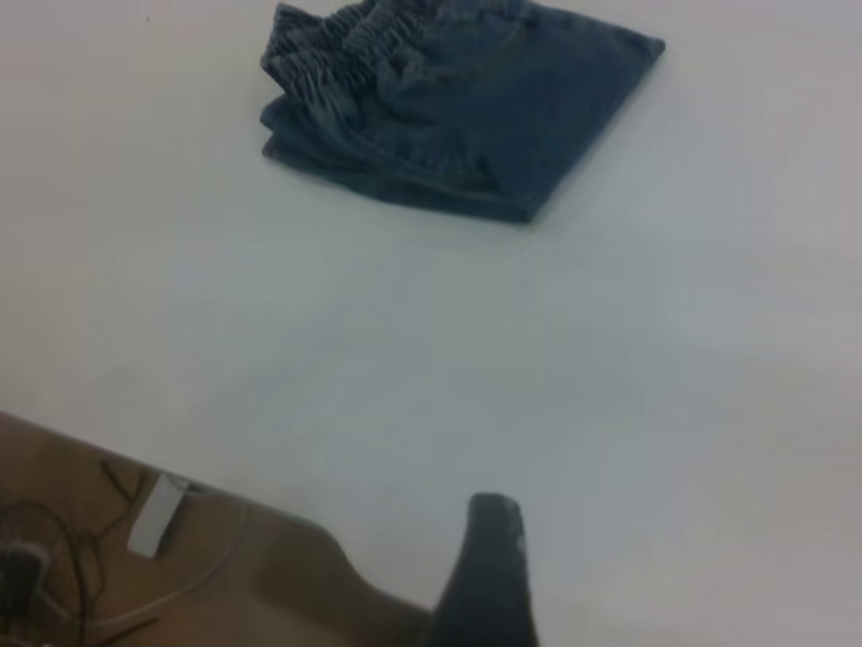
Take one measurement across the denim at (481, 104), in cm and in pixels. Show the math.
Physical size ≈ 27.4 cm
Edge pixels: (268, 72), (606, 124)
Apparent size = √((606 − 268)² + (124 − 72)²) = 342 px
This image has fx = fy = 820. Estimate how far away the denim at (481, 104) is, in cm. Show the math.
Depth = focal length × physical size ÷ apparent size = 820 × 27.4 ÷ 342 = 65.7 cm
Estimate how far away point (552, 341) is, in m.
0.565
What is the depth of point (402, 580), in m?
0.514
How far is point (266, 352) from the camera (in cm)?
61.5
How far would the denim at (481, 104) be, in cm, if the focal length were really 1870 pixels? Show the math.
Depth = focal length × physical size ÷ apparent size = 1870 × 27.4 ÷ 342 = 149.8 cm
